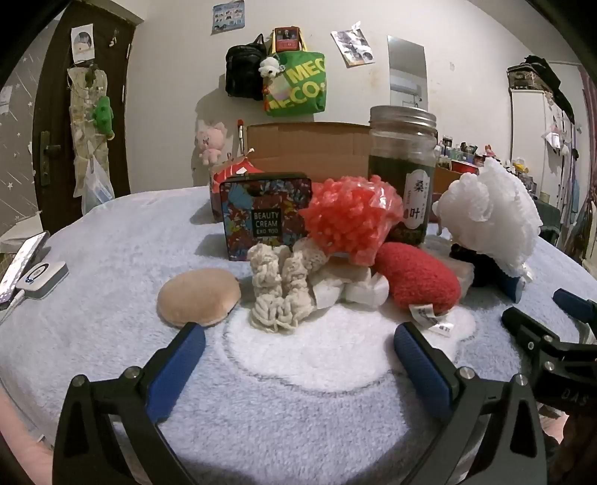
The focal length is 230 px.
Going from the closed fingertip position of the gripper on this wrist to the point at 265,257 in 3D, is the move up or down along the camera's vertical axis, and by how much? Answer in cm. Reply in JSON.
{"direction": "up", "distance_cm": 3.5}

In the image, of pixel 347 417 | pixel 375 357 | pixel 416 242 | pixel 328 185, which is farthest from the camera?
pixel 416 242

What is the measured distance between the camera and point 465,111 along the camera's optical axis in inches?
42.89

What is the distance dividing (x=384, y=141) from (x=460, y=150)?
1618 millimetres

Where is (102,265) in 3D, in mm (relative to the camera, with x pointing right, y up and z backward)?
(-198, -7, -168)

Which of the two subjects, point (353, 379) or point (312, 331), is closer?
point (353, 379)

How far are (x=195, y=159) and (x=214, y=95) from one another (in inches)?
16.58

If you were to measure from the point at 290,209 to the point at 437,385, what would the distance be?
0.145 metres

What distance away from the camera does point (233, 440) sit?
61 millimetres

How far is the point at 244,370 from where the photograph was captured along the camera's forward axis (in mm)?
92

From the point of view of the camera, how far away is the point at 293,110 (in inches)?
39.70

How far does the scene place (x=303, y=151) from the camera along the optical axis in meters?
0.458

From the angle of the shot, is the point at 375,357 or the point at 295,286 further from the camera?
the point at 295,286

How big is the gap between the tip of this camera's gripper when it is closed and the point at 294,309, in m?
0.019

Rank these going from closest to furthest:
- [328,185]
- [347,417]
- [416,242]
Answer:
[347,417] → [328,185] → [416,242]

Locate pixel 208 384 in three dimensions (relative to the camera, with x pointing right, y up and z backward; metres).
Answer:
(-0.040, -0.054, -0.083)

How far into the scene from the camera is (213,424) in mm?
66

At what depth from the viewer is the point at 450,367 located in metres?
0.063

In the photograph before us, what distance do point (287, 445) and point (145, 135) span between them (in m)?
1.676

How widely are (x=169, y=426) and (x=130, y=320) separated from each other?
0.079m

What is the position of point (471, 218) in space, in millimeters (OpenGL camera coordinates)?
(108, 26, -113)

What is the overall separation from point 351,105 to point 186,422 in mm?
1482

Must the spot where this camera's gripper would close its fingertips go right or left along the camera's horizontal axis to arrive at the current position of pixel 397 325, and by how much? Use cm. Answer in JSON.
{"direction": "right", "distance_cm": 5.4}

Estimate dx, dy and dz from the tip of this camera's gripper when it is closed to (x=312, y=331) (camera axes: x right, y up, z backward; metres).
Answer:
(0.007, -0.003, 0.017)

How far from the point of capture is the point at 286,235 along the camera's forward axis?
0.580 ft

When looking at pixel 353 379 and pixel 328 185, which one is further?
pixel 328 185

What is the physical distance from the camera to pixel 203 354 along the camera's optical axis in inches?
3.83
